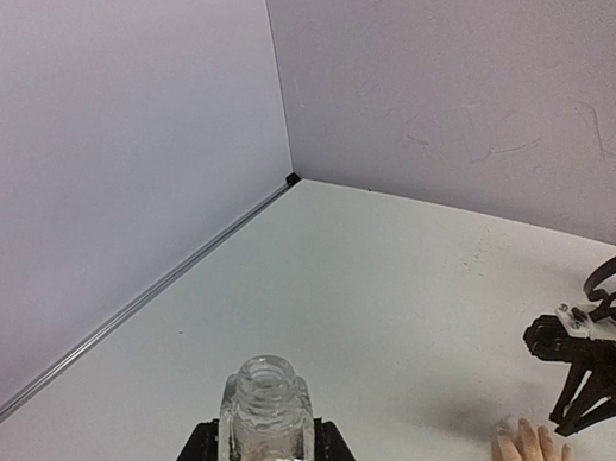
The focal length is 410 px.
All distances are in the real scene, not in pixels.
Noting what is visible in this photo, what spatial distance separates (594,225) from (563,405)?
1.476ft

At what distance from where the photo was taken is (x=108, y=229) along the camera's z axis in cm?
56.4

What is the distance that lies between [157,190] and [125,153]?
9.0 centimetres

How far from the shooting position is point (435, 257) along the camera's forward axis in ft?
2.02

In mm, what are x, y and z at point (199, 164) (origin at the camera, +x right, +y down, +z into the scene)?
(-193, -118, 696)

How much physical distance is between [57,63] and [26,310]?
34.6 cm

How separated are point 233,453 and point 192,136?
2.148 ft

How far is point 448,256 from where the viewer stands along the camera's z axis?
0.61 meters

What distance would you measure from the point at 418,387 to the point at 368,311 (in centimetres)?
13.8

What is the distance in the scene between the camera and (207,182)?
0.72m

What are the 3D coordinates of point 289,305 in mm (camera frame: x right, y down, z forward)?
(-25, 107, 566)

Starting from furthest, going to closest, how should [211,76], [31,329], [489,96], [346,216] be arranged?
[346,216] → [211,76] → [489,96] → [31,329]

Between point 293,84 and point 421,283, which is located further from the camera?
point 293,84

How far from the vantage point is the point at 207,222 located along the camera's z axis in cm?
74.3

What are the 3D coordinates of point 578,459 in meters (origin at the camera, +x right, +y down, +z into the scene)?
(0.282, 0.229, 0.306)

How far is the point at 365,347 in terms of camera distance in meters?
0.48

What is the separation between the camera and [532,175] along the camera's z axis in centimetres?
64.3

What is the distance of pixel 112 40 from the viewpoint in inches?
19.49

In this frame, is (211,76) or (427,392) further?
(211,76)

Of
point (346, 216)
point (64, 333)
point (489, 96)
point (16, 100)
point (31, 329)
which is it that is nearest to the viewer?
point (16, 100)

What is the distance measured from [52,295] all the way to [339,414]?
16.71 inches

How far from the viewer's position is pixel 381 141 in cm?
78.5
